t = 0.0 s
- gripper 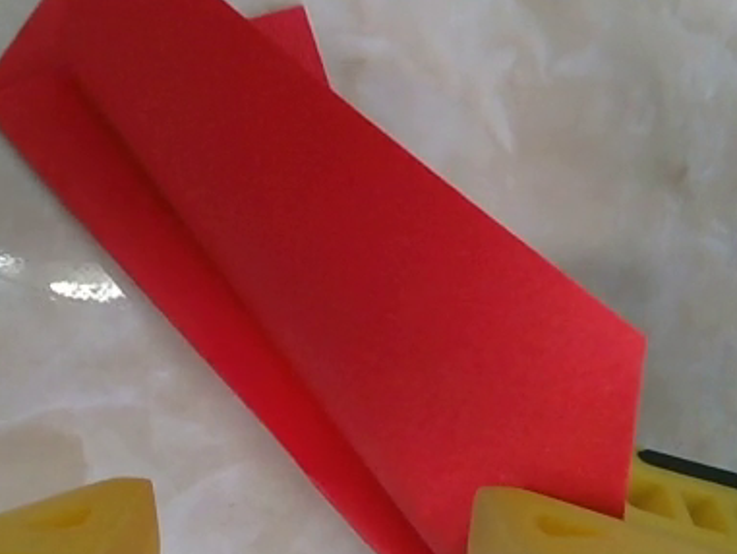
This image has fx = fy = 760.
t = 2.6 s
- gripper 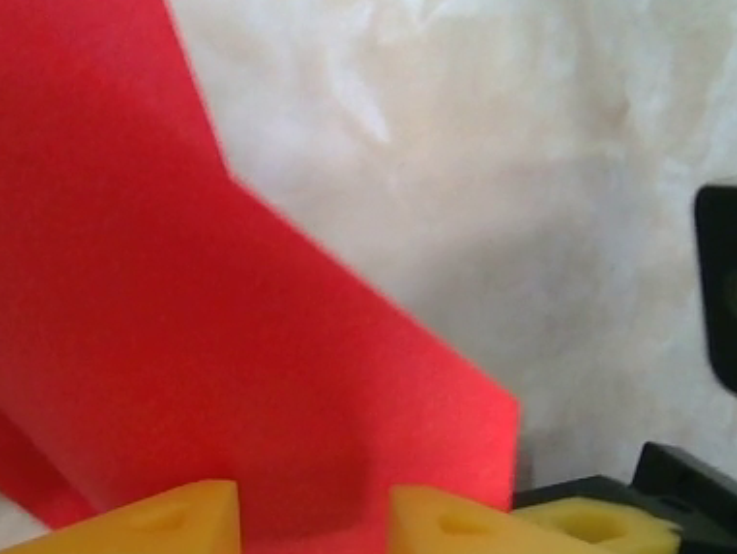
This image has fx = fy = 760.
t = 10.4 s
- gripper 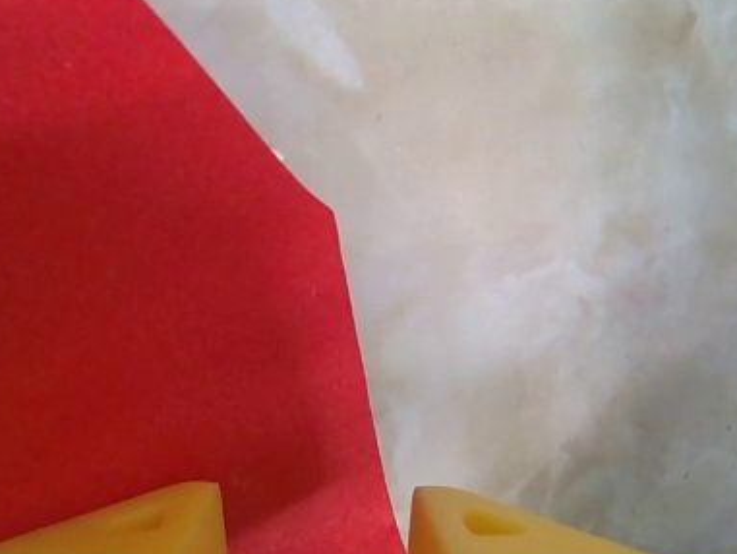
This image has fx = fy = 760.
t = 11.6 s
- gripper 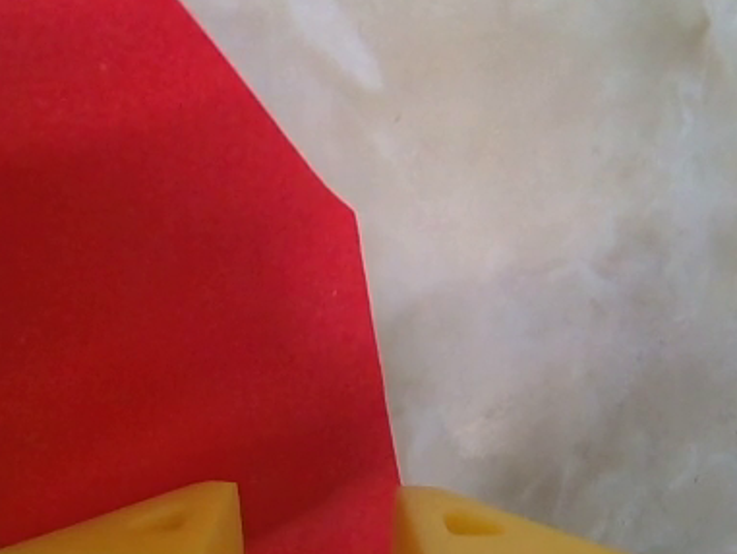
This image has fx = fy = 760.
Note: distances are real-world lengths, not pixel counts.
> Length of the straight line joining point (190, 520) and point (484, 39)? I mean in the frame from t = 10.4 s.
8.1 cm
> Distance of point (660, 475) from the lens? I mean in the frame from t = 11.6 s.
16.1 cm
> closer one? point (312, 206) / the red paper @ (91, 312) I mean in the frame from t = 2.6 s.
The red paper @ (91, 312)
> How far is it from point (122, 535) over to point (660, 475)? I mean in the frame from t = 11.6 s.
12.1 cm
